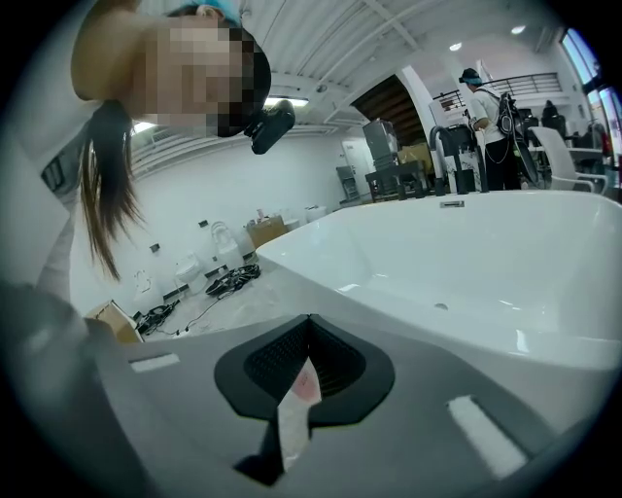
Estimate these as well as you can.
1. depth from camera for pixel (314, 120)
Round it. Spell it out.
Three hundred eighteen centimetres.
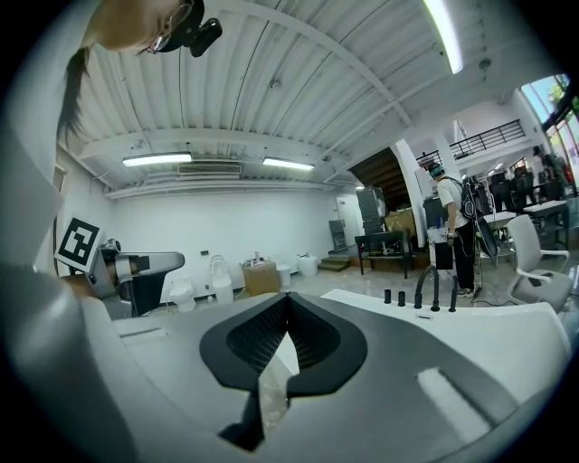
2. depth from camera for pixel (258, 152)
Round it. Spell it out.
Two hundred fifty-one centimetres.
